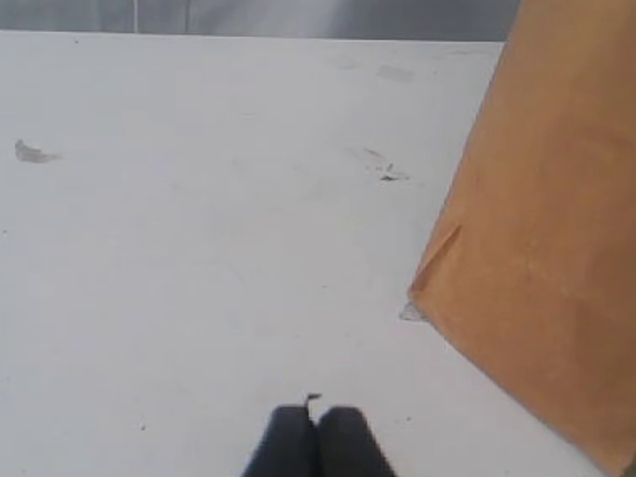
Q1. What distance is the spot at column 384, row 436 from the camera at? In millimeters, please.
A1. Somewhere near 349 mm.

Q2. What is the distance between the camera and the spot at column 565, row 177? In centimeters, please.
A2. Around 32.0 cm.

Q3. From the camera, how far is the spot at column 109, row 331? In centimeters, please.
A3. 38.4 cm from the camera.

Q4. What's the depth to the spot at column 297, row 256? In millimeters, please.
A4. It's roughly 456 mm from the lens.

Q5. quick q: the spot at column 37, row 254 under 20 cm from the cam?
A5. no

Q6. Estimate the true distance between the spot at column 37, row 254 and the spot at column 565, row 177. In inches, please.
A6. Just about 10.5 in.

